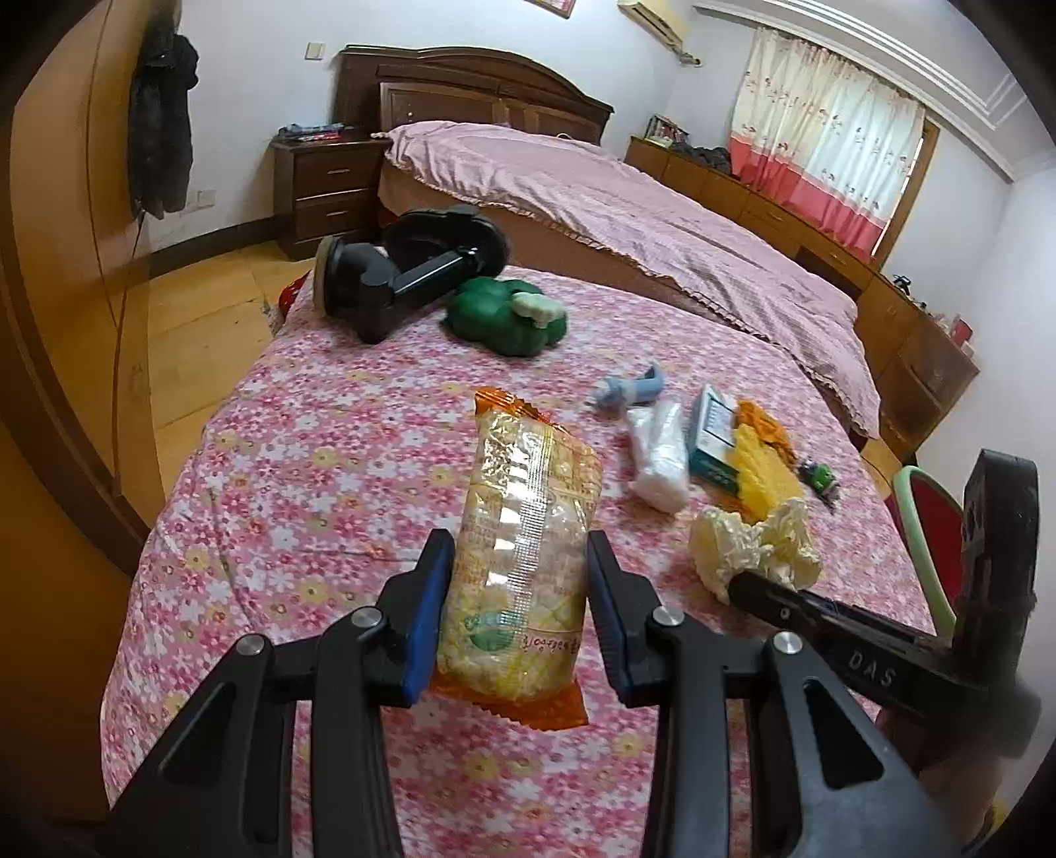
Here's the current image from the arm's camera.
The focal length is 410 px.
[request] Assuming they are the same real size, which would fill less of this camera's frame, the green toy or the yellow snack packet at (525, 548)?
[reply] the green toy
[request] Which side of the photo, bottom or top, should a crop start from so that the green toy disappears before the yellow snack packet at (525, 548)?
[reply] top
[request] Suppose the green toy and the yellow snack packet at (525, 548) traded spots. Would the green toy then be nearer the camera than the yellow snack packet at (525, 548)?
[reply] yes
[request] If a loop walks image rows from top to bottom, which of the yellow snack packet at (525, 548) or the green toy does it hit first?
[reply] the green toy
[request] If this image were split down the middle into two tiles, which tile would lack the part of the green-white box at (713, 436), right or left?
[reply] left
